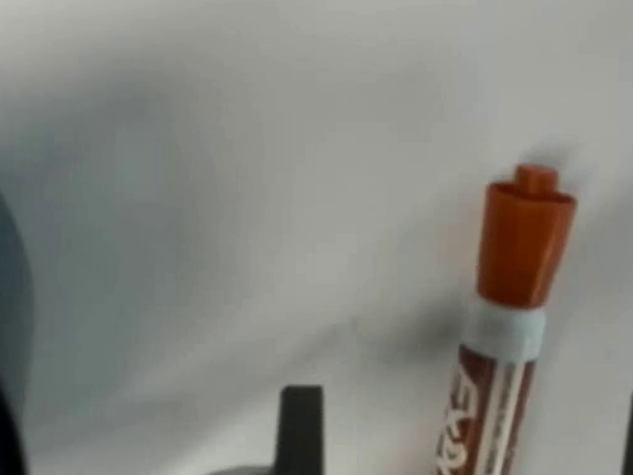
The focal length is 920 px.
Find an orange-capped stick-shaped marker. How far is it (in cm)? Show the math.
Pixel: (494, 384)
Endpoints: (452, 380), (528, 396)
Size in pixels = √((528 − 452)² + (396 − 380)²) = 78 px
Real size ≈ 1.8 cm
Distance from the camera = focal length × real size / size in pixels = 920 × 1.8 / 78 = 21.2 cm
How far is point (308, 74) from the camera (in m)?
0.191
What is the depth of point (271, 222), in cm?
19.9
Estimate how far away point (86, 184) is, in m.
0.188
